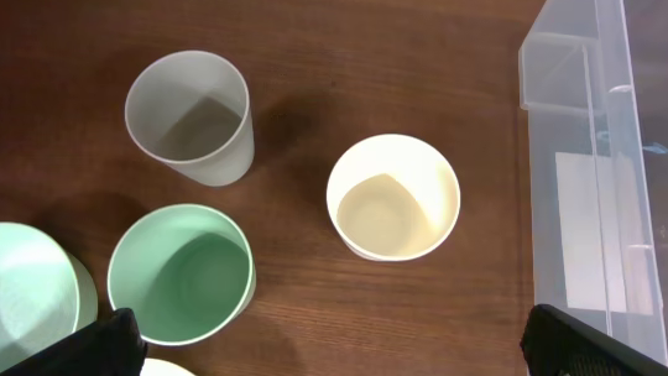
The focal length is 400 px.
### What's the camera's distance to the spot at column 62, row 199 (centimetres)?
31.6cm.

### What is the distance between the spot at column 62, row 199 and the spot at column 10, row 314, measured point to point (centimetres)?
8.8cm or so.

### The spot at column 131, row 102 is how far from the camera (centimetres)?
Around 25.1cm.

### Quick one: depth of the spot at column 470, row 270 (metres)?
It's roughly 0.304m from the lens.

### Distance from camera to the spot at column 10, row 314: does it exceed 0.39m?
no

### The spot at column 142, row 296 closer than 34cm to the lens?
yes

